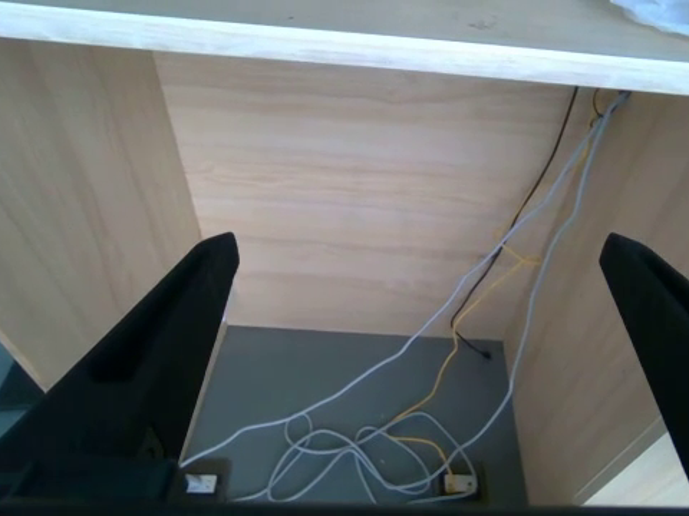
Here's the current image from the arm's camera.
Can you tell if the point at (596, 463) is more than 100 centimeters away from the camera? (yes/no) no
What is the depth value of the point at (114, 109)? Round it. 70 centimeters
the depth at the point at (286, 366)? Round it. 118 centimeters
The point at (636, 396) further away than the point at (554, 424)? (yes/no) no
